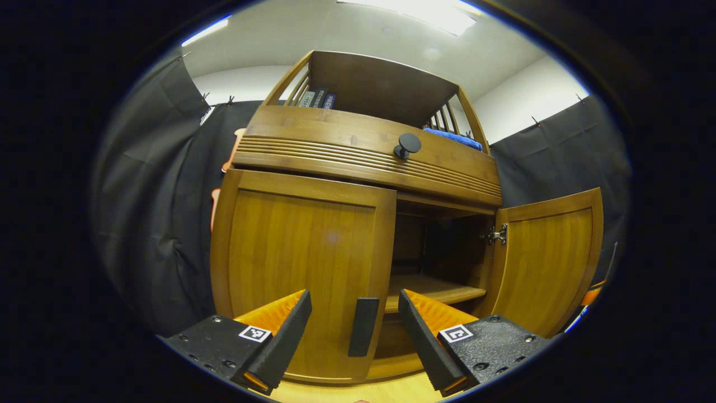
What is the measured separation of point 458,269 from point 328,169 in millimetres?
438

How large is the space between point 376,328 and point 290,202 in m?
0.258

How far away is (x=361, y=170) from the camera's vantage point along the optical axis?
9.97 inches

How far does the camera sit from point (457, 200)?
301 millimetres

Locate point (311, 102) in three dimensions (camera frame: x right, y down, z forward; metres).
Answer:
(-0.138, -0.360, 0.461)

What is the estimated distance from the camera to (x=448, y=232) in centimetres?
48.5

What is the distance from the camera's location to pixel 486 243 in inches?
13.26

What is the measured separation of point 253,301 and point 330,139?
0.300 m

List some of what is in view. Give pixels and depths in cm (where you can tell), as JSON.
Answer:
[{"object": "round dark knob", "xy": [407, 144], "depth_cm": 23.6}, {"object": "wooden shoe cabinet", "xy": [363, 151], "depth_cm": 25.9}, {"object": "blue cloth", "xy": [453, 137]}, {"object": "dark upright handle", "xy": [363, 327], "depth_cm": 20.6}]

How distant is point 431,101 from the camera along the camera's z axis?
0.546m

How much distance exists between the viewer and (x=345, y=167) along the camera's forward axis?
0.248 m

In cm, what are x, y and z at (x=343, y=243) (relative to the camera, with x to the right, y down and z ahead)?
(-1.7, 6.0, 23.7)

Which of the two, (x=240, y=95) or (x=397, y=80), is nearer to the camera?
(x=397, y=80)

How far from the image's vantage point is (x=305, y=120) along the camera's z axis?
250mm

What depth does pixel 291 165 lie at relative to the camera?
0.230 metres

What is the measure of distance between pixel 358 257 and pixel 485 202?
0.283 m

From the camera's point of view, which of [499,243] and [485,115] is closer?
[499,243]

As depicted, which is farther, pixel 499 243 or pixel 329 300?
pixel 499 243
